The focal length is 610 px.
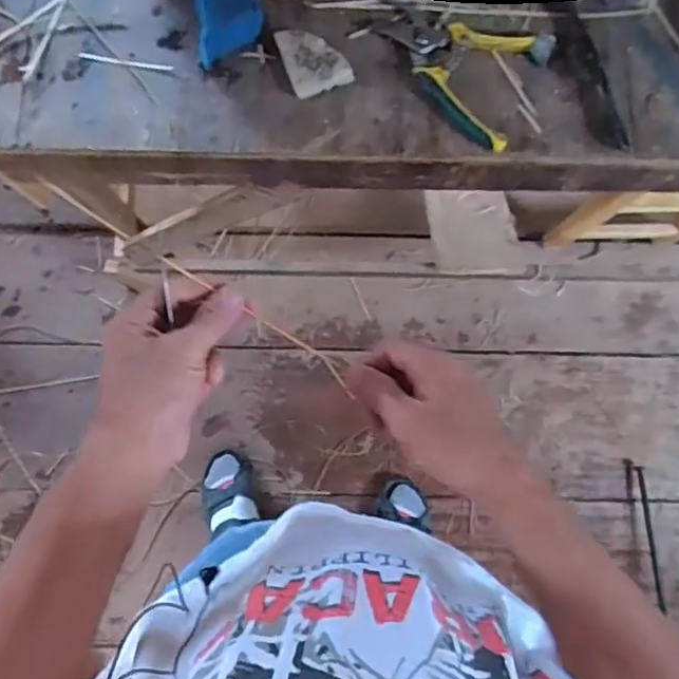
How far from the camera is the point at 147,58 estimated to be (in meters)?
0.64

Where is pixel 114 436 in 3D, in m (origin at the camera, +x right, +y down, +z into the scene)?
(-0.131, 0.057, 0.358)

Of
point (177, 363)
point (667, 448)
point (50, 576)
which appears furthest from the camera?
point (667, 448)

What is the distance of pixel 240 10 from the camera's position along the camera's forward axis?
61.8cm

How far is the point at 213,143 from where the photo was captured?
635 mm

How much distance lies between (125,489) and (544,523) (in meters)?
0.25

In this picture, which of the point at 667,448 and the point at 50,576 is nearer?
the point at 50,576

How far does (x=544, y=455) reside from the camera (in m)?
1.28

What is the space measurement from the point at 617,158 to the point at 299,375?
78.4 cm

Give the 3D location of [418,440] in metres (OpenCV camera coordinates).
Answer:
(0.052, 0.066, 0.401)

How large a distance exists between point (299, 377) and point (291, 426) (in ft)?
0.34

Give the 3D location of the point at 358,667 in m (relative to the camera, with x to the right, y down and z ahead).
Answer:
(0.009, 0.155, 0.289)

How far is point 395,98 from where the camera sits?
63.4 centimetres

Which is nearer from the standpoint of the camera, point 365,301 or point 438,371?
point 438,371

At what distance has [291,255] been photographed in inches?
52.83

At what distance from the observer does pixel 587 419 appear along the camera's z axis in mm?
1303

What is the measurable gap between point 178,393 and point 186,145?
0.35 m

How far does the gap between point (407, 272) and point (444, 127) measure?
522 millimetres

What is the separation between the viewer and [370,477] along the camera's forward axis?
1.28 meters

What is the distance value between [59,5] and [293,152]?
0.29 meters

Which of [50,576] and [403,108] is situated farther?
[403,108]

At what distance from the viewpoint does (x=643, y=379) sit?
130.5cm

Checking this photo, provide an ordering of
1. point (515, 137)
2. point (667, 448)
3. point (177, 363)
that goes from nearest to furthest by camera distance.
point (177, 363)
point (515, 137)
point (667, 448)
